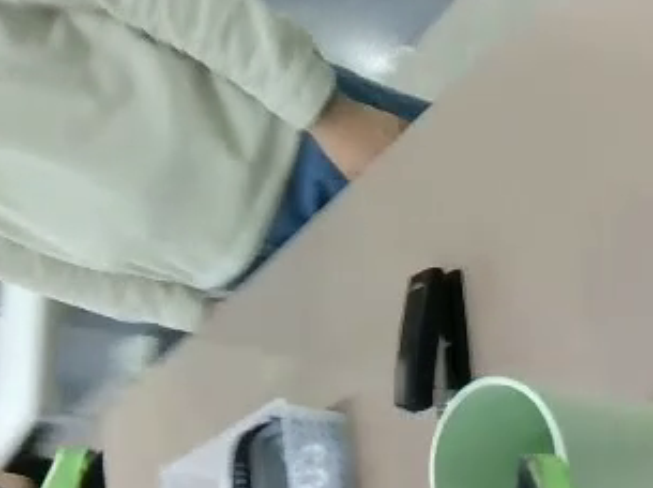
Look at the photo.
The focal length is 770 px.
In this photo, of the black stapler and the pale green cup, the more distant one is the black stapler.
